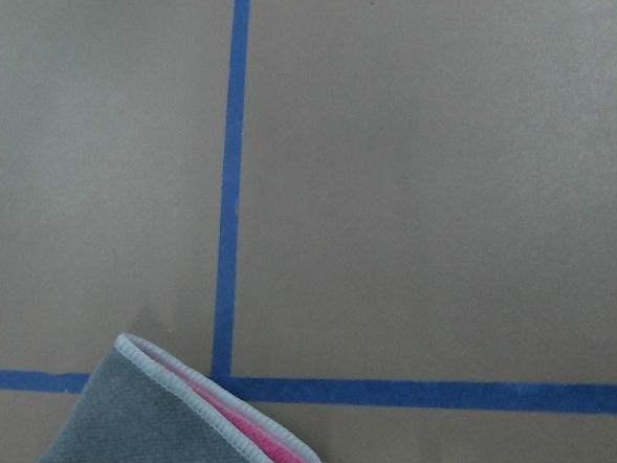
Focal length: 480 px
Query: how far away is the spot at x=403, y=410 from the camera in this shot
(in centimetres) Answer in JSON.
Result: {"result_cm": 19.0}
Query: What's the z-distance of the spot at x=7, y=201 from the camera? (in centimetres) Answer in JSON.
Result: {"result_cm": 29.7}
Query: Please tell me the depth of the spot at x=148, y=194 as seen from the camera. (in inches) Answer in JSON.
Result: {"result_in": 10.3}
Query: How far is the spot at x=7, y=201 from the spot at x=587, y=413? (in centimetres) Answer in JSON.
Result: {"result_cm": 32.1}
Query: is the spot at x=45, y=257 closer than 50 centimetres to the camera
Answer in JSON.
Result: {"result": true}
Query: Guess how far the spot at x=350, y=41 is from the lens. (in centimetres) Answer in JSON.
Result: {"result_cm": 24.4}
